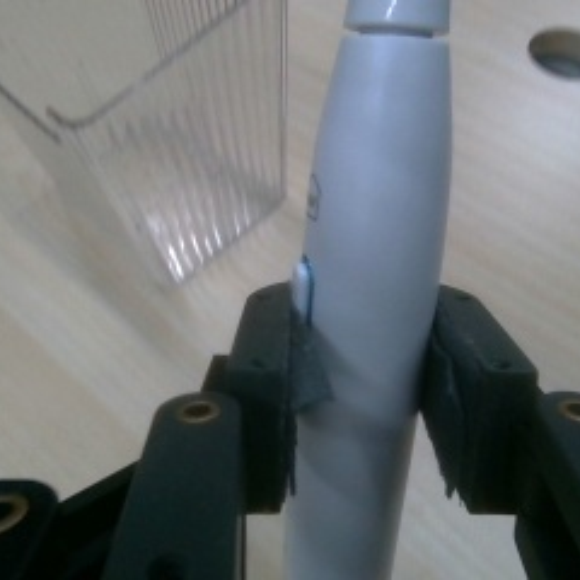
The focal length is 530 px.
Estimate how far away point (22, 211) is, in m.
0.266
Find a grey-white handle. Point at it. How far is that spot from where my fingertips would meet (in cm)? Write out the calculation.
Where the fingertips would meet: at (349, 320), depth: about 11.2 cm
Grey-white handle: at (375, 279), depth: about 8.3 cm
Ahead = object depth - fingertip depth = 8.3 - 11.2 = -2.9 cm
Right of the fingertips: about 0.2 cm
Down from the fingertips: about -0.8 cm
Distance = sqrt(ahead^2 + right^2 + down^2) = sqrt((-2.9)^2 + 0.2^2 + (-0.8)^2) = 3.0 cm
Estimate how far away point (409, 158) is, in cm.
7.9
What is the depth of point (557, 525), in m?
0.065
